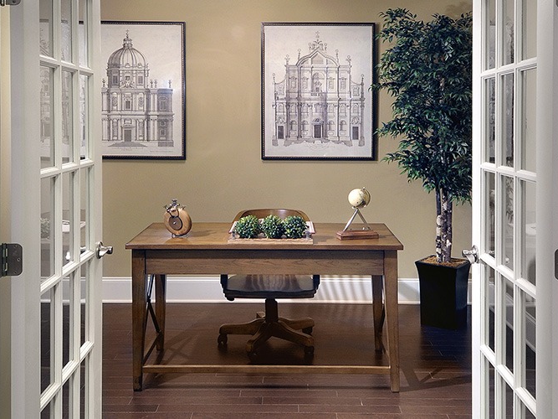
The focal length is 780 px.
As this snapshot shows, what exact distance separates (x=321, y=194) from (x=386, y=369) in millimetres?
2255

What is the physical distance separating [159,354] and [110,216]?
173cm

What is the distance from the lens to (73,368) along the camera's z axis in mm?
2641

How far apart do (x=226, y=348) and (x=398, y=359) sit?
127 cm

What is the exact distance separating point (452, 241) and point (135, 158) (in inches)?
101

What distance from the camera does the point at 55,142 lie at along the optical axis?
2446 mm

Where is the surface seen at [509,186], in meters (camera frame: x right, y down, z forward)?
(0.76, -0.08, 2.58)

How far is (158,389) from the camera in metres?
4.18

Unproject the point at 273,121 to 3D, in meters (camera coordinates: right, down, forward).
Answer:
(-0.05, -0.69, 6.12)

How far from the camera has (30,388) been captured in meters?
2.16

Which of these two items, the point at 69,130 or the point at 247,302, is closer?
the point at 69,130

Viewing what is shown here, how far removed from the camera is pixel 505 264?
2.59 meters

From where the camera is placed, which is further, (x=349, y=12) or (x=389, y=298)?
(x=349, y=12)

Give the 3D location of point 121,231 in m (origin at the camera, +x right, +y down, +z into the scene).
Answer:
(-1.25, 0.18, 6.20)

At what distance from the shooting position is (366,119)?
609cm

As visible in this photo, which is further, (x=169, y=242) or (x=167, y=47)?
(x=167, y=47)

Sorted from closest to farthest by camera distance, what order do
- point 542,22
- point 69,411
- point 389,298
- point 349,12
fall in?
point 542,22
point 69,411
point 389,298
point 349,12

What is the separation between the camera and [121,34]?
6031mm

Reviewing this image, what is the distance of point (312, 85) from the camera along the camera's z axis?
6.09 metres

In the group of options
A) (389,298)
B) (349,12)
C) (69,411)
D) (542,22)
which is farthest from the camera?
(349,12)

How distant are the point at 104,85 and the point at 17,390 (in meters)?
4.24

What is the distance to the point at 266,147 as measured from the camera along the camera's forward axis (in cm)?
613

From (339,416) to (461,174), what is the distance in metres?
2.18
